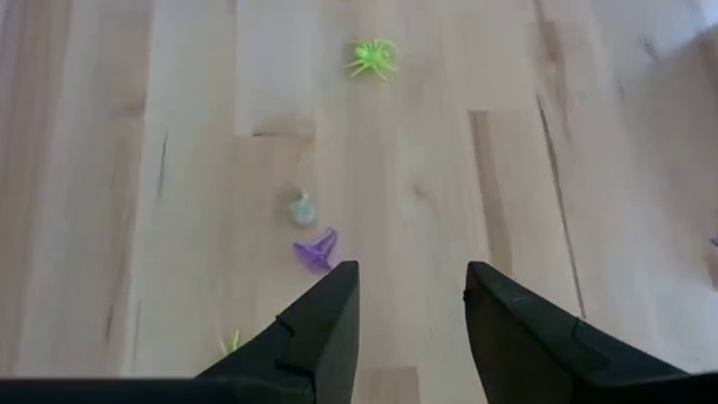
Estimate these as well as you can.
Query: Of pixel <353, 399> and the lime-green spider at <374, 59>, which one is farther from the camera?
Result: The lime-green spider at <374, 59> is the more distant one.
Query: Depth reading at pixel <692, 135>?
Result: 10.2 inches or so.
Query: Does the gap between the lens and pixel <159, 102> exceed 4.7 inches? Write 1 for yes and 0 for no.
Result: 1
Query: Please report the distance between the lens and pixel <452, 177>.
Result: Pixel <452, 177> sits about 9.4 inches away.
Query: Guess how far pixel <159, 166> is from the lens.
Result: 9.1 inches.
